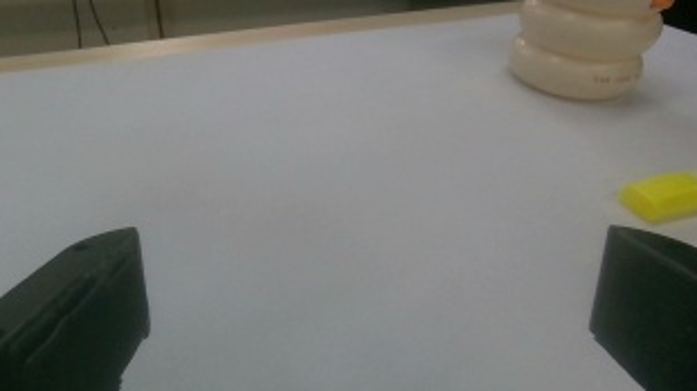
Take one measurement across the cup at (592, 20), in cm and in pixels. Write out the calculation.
Physical size: about 9.9 cm
Edges: (522, 3), (657, 37)
Size in pixels = sqrt((657 - 522)^2 + (37 - 3)^2) = 139 px
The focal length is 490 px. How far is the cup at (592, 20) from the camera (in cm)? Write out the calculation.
Distance = focal length * physical size / size in pixels = 490 * 9.9 / 139 = 34.9 cm
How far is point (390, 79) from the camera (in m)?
0.390
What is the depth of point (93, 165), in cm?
27.3
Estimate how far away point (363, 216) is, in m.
0.252
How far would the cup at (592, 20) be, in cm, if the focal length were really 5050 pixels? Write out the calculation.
Distance = focal length * physical size / size in pixels = 5050 * 9.9 / 139 = 359.7 cm
